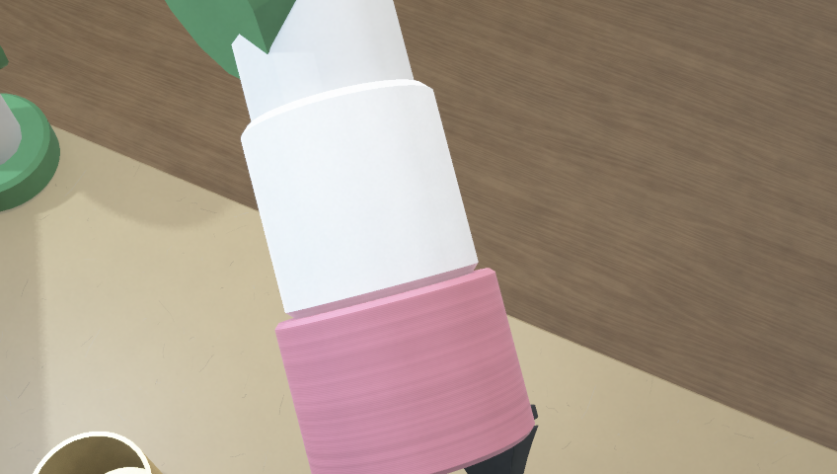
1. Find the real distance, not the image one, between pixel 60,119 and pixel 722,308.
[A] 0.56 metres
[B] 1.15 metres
[B] 1.15 metres
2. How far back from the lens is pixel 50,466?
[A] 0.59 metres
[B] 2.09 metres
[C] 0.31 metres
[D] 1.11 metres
[A] 0.59 metres
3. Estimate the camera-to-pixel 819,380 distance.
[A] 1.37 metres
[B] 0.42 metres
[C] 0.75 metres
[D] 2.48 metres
[A] 1.37 metres
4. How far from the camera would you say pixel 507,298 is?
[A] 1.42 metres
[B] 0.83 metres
[A] 1.42 metres
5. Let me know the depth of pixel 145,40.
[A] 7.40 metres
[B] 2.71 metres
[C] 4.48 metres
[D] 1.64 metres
[D] 1.64 metres
